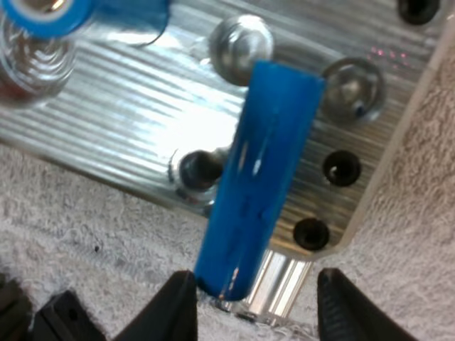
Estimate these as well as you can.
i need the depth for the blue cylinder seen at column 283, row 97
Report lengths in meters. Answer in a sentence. The estimated depth of the blue cylinder seen at column 283, row 97 from the camera is 0.104 meters.
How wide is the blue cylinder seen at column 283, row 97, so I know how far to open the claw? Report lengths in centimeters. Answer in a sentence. The blue cylinder seen at column 283, row 97 measures 1.7 centimeters across.
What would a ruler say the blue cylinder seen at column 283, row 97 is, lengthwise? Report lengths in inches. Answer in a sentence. The length of the blue cylinder seen at column 283, row 97 is about 2.6 inches.
